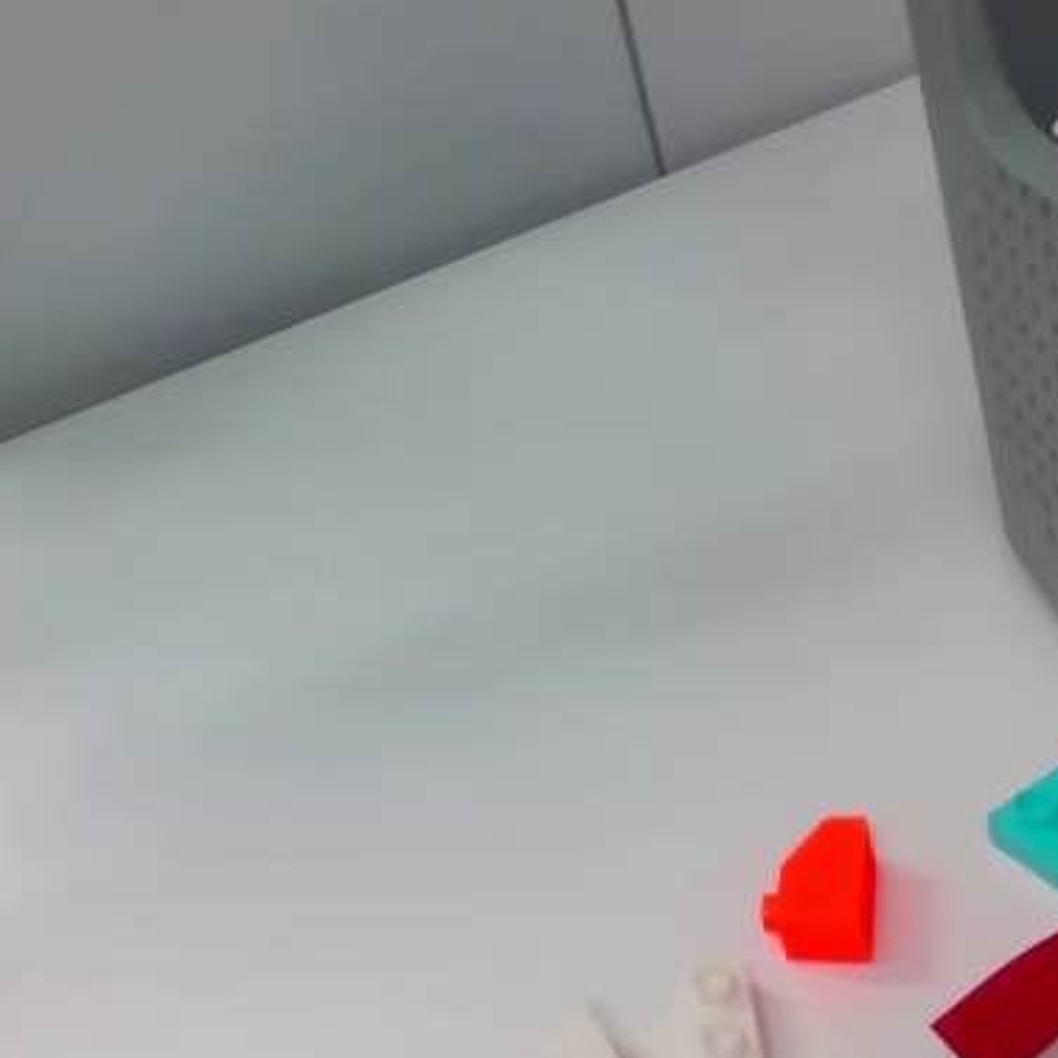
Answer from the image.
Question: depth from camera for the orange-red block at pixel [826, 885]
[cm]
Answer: approx. 38.6 cm

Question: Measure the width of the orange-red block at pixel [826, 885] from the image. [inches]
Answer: approx. 0.9 in

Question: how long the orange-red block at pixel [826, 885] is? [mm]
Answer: approx. 32 mm

